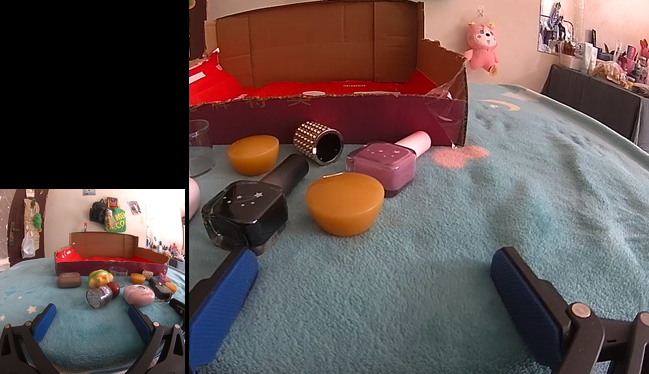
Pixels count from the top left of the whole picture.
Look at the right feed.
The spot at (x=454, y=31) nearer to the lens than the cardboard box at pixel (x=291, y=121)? no
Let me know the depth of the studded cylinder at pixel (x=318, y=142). 174 mm
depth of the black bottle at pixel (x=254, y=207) 108 mm
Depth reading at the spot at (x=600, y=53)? 1148 mm
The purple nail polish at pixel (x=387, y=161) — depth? 155 mm
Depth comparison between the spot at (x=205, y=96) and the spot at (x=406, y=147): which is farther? the spot at (x=205, y=96)
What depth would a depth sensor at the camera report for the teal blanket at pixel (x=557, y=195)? 172 mm
